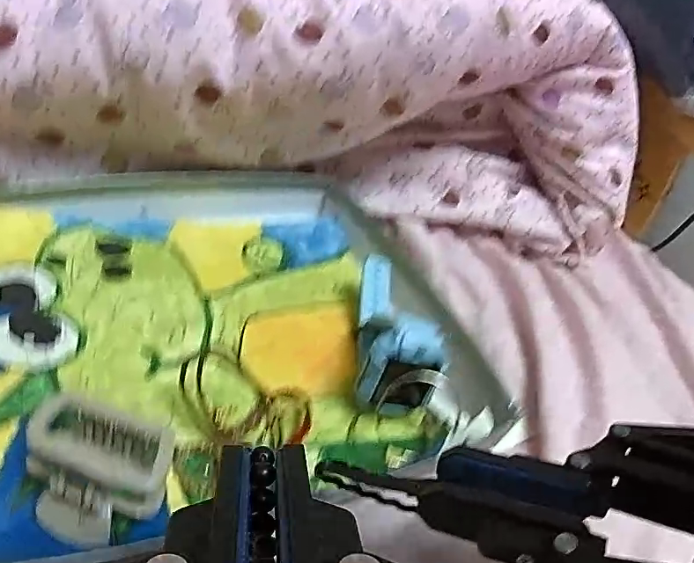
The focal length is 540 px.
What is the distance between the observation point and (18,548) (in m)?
0.171

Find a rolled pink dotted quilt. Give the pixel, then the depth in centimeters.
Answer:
(163,21), 28.4 centimeters

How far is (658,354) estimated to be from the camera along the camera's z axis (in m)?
0.421

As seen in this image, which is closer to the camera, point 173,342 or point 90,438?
point 90,438

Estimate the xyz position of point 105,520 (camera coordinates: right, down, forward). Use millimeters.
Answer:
(-94, 96, 185)

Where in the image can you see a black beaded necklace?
(261,505)

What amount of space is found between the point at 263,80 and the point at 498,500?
0.912ft

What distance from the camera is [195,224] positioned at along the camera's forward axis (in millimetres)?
380

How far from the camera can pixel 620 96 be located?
0.443 meters

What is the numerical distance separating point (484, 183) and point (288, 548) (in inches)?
17.84

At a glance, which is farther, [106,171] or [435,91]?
[435,91]

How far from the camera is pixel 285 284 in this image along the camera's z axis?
0.363 metres

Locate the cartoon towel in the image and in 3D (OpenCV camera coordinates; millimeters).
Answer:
(111, 346), at (-128, 35, 274)

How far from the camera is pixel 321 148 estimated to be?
1.342ft

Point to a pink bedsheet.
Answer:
[559, 303]

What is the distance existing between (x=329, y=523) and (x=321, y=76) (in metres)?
0.304

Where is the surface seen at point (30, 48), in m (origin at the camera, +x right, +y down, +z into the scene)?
(-0.177, -0.142, 0.255)

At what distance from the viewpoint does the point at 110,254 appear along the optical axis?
33.0 centimetres

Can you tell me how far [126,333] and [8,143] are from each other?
0.153 meters

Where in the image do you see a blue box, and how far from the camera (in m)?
(397, 360), 0.270 m

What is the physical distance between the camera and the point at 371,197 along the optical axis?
47.7cm

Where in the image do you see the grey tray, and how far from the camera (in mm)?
(460, 345), 336 mm
